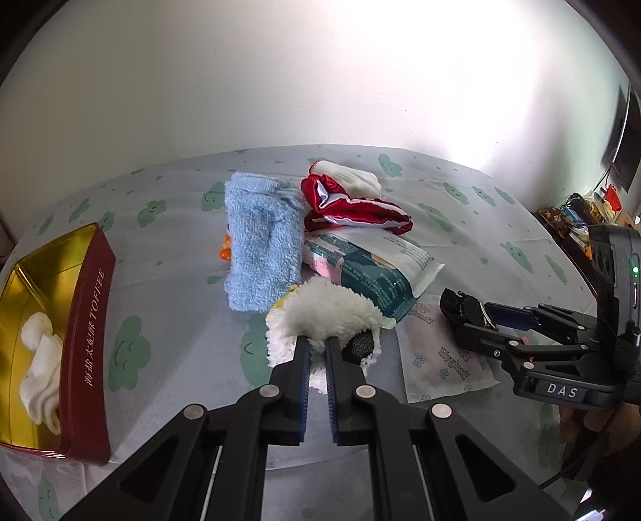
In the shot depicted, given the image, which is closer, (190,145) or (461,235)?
(461,235)

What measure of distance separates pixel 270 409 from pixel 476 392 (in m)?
0.173

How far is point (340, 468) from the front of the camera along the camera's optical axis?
0.118 metres

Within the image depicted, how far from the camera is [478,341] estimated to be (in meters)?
0.145

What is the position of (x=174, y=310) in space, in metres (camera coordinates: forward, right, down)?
(0.185, -0.121, 0.029)

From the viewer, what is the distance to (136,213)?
274 mm

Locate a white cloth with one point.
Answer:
(40, 361)

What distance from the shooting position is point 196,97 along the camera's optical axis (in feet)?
0.976

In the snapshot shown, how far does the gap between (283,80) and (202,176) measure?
212 millimetres

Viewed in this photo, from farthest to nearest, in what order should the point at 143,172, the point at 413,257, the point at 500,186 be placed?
the point at 500,186 → the point at 143,172 → the point at 413,257

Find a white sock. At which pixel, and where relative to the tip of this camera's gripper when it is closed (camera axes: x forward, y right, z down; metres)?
[357,180], offset (0.147, 0.050, -0.150)

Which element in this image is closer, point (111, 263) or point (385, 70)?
point (111, 263)

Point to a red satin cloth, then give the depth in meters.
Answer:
[353,209], 0.209 meters

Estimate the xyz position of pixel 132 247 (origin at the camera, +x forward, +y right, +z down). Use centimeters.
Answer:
(23.2, -21.8, -3.5)

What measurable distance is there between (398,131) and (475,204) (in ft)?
0.687

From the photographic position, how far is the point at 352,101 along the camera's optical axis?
1.183ft

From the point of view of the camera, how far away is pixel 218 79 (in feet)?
0.933

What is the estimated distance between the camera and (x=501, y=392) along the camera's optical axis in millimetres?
148

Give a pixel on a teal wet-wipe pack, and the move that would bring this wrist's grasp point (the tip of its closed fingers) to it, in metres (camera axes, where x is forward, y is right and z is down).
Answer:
(373, 273), offset (0.047, 0.042, -0.038)

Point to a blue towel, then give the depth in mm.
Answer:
[263, 241], 171 mm

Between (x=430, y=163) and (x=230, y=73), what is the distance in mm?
422

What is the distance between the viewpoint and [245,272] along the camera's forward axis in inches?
6.54

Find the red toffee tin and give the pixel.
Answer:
(90,349)
